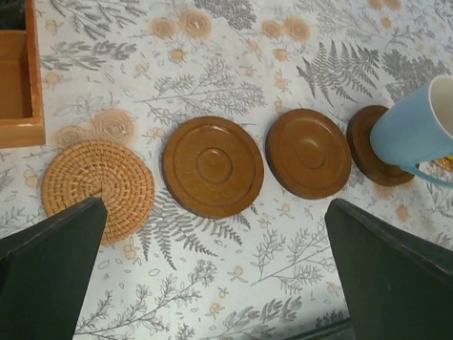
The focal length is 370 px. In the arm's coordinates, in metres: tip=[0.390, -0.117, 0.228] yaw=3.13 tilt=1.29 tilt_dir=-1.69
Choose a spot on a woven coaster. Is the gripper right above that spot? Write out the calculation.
Woven coaster: at (103, 169)
Spot straight below the gripper: (135, 264)
Offset right in the picture: about -0.038 m
Offset up in the picture: about 0.084 m
Picture right, in the arm's axes = (cos(yaw), sin(yaw)) = (cos(3.13), sin(3.13)) = (-1.000, 0.012)
Picture up, in the arm's axes = (-sin(yaw), cos(yaw)) = (-0.012, -1.000)
Move = offset right * picture right + offset up * picture up = -0.038 * (-1.000, 0.012) + 0.084 * (-0.012, -1.000) = (0.037, -0.084) m
Target = tip + move = (0.390, -0.117) + (0.037, -0.084) = (0.427, -0.201) m
Distance to move = sqrt(0.037^2 + (-0.084)^2) = 0.092 m
Lined up (within 0.02 m)? 0.092 >= 0.02, so no
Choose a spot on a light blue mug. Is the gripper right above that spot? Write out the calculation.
Light blue mug: at (406, 134)
Spot straight below the gripper: (135, 264)
Offset right in the picture: about 0.274 m
Offset up in the picture: about 0.141 m
Picture right, in the arm's axes = (cos(yaw), sin(yaw)) = (cos(3.13), sin(3.13)) = (-1.000, 0.012)
Picture up, in the arm's axes = (-sin(yaw), cos(yaw)) = (-0.012, -1.000)
Move = offset right * picture right + offset up * picture up = 0.274 * (-1.000, 0.012) + 0.141 * (-0.012, -1.000) = (-0.276, -0.138) m
Target = tip + move = (0.390, -0.117) + (-0.276, -0.138) = (0.114, -0.255) m
Distance to move = sqrt((-0.276)^2 + (-0.138)^2) = 0.309 m
Lined up (within 0.02 m)? 0.309 >= 0.02, so no
